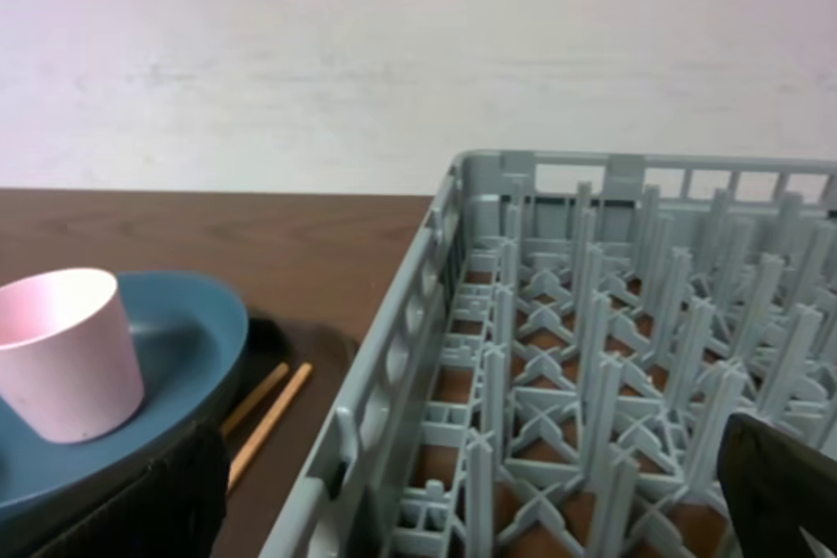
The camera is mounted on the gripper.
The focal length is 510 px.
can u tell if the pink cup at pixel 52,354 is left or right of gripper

Left

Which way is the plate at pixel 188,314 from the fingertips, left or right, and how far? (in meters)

Left: 0.210m

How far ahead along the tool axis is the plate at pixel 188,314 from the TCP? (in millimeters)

Approx. 263mm

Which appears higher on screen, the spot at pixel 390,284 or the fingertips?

The spot at pixel 390,284

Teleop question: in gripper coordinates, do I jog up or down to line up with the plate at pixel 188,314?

Down

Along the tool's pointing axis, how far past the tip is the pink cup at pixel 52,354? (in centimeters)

Approx. 14.5cm

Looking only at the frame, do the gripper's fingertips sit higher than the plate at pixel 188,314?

No

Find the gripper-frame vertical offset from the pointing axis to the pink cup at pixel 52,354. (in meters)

Down: 0.074m

